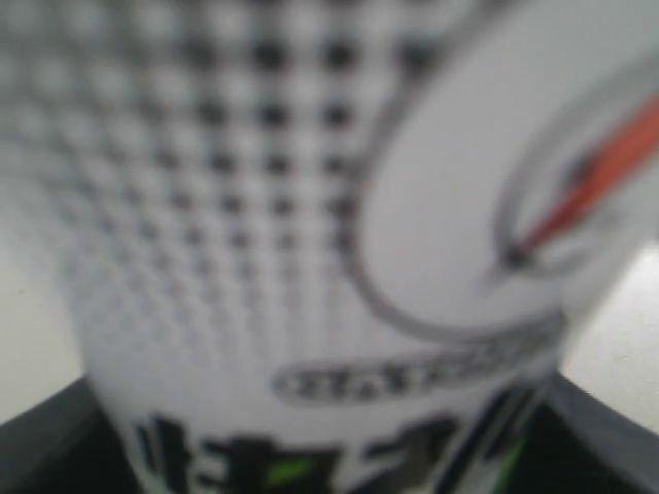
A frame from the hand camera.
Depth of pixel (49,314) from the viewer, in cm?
~19.8 cm

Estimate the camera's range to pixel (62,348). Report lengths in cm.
~18.4 cm

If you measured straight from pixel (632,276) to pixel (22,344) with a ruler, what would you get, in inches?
~8.7 in

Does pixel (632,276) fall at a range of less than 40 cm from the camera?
Yes

